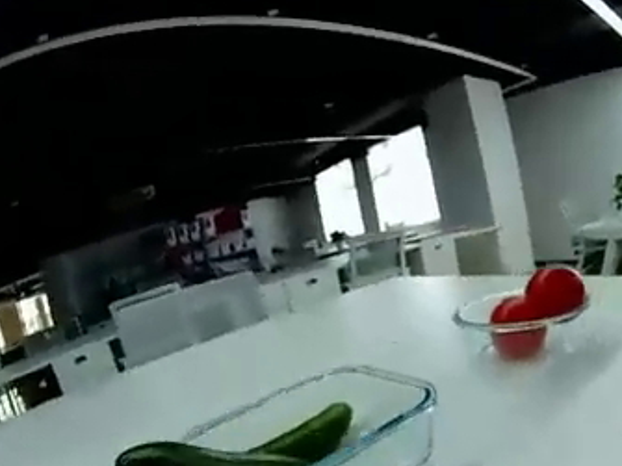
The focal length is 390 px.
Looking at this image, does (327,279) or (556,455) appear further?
(327,279)

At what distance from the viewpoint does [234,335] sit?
1027 millimetres

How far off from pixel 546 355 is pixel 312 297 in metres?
2.244

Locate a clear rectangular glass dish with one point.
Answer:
(368, 444)

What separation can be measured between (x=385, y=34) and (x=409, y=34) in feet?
0.853

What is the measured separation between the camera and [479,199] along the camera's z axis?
3.926 meters

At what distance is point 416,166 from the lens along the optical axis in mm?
5843

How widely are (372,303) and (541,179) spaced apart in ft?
14.306

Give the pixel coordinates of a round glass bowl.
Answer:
(517, 331)

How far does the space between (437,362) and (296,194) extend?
256.52 inches

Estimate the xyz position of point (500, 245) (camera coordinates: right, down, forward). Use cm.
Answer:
(193.4, 8.8, 372.4)

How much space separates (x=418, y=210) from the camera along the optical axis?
19.391 feet

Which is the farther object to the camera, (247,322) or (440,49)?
(440,49)

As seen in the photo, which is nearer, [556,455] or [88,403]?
[556,455]

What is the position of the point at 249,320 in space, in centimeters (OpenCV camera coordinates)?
(-18.9, 25.1, 115.3)

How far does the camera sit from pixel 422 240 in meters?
3.026

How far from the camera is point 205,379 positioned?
2.140 feet

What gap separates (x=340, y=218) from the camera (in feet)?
22.051

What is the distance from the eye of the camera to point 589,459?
18.2 cm
